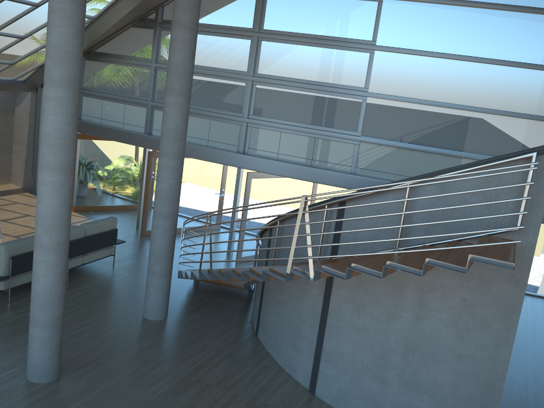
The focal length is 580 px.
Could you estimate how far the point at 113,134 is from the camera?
44.8 ft

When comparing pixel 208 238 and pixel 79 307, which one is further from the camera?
pixel 208 238

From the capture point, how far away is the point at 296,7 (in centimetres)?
1152

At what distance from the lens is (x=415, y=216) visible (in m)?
6.27

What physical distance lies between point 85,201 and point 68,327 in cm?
682

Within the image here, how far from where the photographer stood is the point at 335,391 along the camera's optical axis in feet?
23.5

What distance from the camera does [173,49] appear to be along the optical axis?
818 centimetres

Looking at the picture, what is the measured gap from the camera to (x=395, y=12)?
10886mm

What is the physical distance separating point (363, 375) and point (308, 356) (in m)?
0.90

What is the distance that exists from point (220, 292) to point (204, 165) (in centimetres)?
434

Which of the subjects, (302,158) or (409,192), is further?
(302,158)

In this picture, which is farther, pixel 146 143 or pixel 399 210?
pixel 146 143

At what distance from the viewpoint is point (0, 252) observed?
8702 millimetres

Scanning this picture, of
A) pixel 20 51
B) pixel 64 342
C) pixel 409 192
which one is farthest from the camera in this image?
pixel 20 51

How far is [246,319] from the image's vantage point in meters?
9.50

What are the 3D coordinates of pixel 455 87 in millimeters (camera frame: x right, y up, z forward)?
(3452, 2198, 10789)

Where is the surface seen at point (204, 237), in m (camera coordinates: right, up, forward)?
(-0.83, -0.42, 7.19)

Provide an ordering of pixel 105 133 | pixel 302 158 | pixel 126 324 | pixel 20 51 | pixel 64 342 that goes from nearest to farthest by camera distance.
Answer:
pixel 64 342 → pixel 126 324 → pixel 302 158 → pixel 20 51 → pixel 105 133

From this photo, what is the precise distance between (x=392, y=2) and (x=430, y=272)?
6.52 m

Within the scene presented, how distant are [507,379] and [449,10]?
6.51m

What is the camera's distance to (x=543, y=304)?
40.4 feet

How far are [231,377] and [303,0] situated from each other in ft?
24.6

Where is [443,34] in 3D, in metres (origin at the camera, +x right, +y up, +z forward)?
(3.21, 3.16, 10.69)
